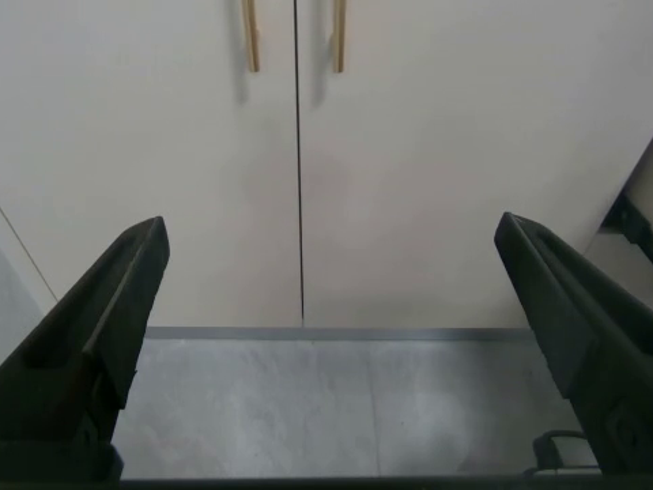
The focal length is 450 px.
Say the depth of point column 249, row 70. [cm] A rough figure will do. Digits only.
44

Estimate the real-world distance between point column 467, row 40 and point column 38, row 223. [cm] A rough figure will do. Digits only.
57

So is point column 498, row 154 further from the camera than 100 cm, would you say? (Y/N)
N

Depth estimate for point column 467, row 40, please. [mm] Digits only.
448

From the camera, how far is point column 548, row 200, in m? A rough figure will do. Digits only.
0.60

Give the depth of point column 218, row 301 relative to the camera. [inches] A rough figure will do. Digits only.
28

